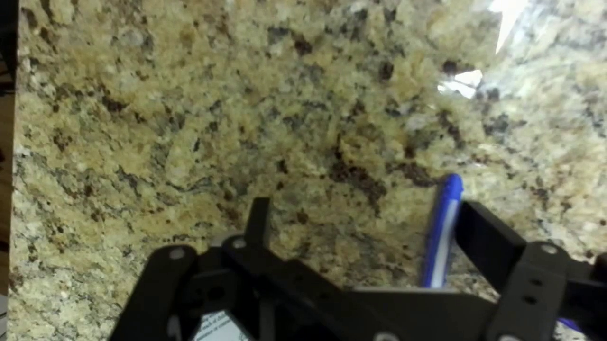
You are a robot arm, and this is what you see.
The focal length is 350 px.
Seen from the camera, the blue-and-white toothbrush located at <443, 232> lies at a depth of 162 millimetres.
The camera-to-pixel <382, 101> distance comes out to 151 millimetres.
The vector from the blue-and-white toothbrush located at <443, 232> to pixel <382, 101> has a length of 67 millimetres.
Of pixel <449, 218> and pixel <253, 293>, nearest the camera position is pixel <253, 293>.
